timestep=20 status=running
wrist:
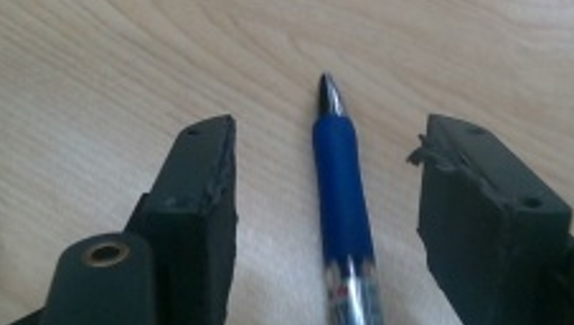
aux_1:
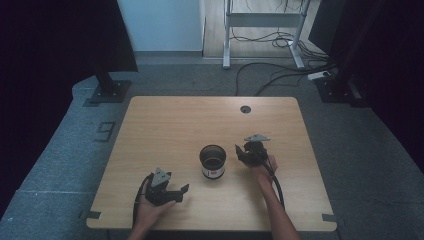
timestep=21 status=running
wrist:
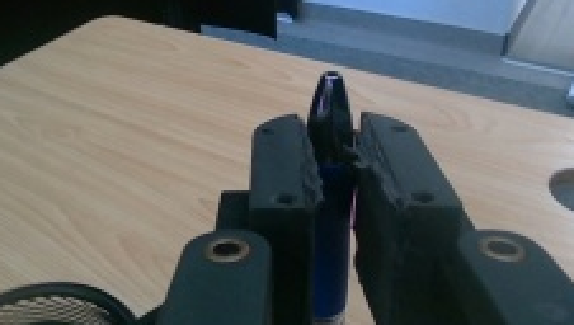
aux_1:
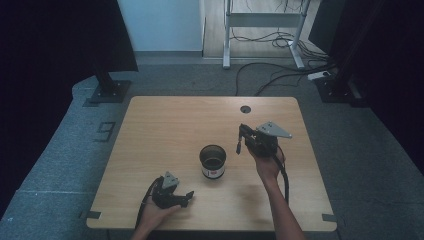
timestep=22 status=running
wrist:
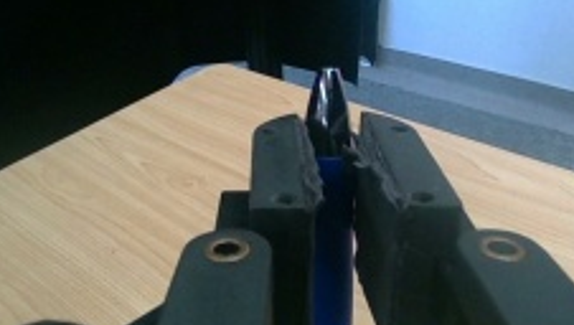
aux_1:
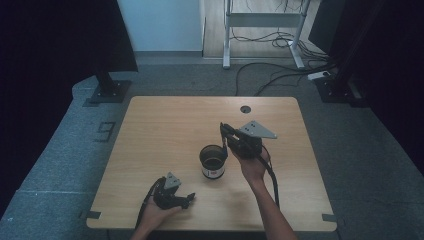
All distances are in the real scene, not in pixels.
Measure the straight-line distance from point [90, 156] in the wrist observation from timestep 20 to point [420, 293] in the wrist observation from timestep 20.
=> 94 mm.
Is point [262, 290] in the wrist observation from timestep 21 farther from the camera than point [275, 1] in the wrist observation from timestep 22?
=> Nope.
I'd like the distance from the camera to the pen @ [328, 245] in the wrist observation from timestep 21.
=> 98 mm.
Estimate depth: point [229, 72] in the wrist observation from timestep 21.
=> 533 mm.
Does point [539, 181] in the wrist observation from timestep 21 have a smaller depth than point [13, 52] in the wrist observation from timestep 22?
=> Yep.
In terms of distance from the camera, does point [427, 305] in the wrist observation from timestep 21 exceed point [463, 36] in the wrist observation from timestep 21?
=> Nope.
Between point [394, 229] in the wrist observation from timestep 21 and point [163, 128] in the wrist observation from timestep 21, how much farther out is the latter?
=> 387 mm.
